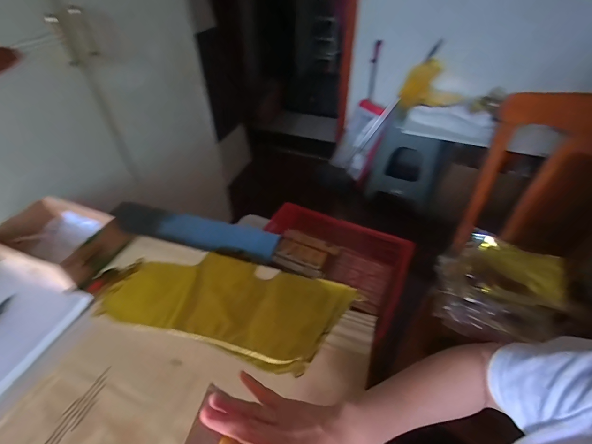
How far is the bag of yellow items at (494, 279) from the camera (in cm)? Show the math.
Endpoints: (437, 286), (566, 286)
Physical span ~ 32.6 cm
Span in the image = 566 - 437 = 129 px
Focal length ~ 300 px
Distance = focal length * physical span / span in the image = 300 * 32.6 / 129 = 75.8 cm
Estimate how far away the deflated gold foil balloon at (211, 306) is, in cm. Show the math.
Endpoints: (111, 281), (328, 333)
Physical span ~ 36.3 cm
Span in the image = sqrt((328 - 111)**2 + (333 - 281)**2) = 223 px
Distance = focal length * physical span / span in the image = 300 * 36.3 / 223 = 48.8 cm
